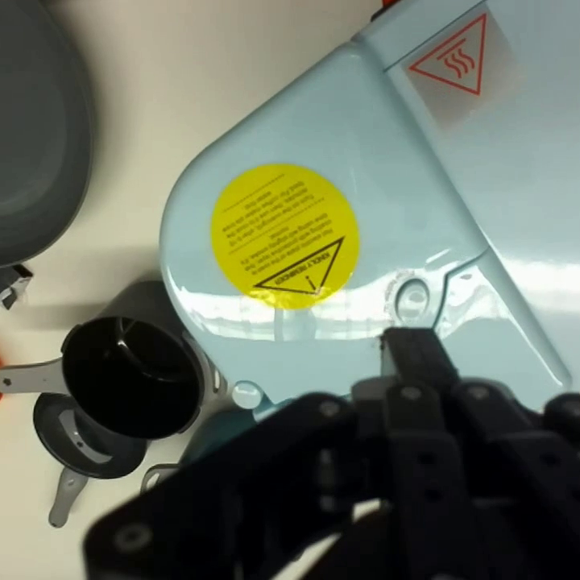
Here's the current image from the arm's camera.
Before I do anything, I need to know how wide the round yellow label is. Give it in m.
0.063
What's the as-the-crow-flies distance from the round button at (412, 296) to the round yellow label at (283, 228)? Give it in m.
0.061
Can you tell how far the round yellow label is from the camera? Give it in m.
0.248
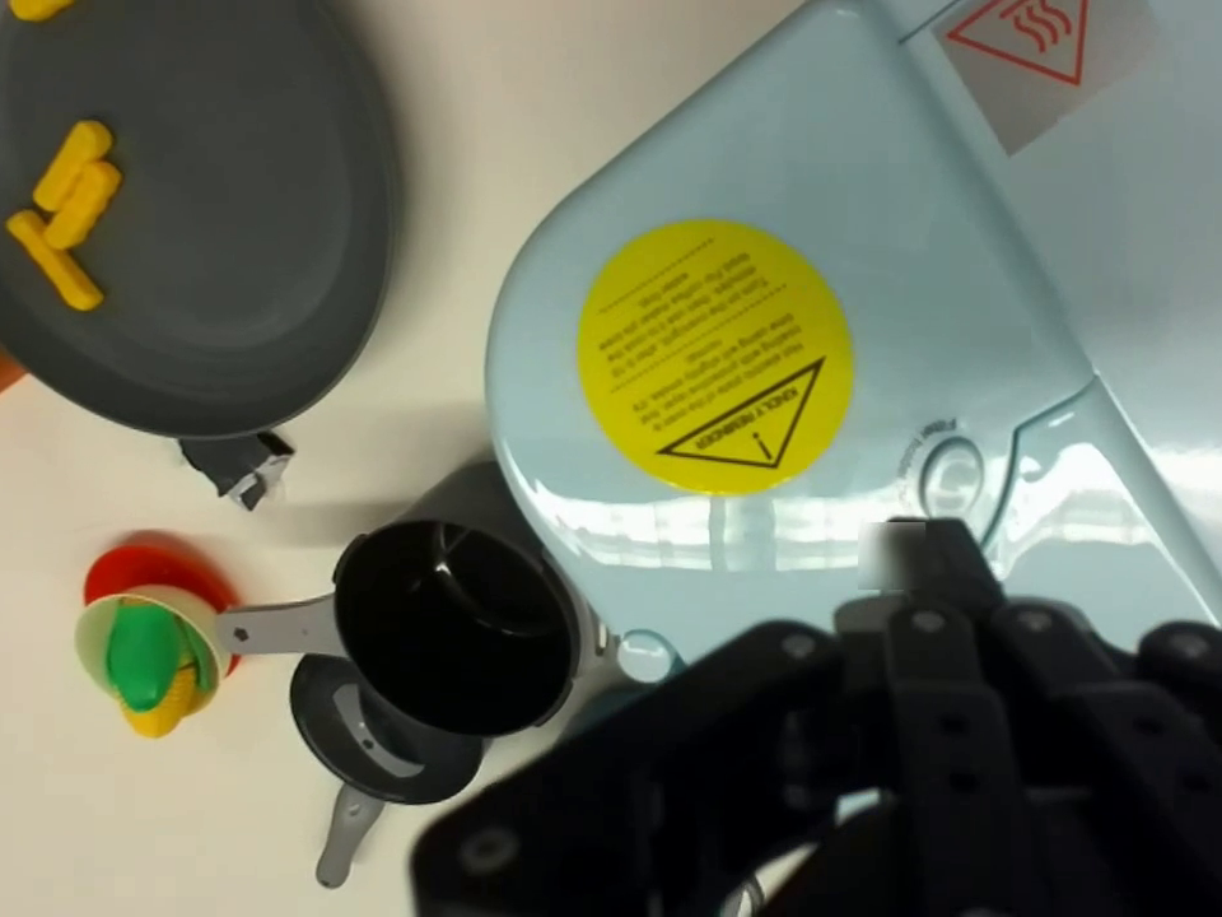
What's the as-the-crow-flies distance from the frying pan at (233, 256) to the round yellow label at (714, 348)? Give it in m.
0.346
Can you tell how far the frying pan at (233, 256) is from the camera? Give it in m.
0.449
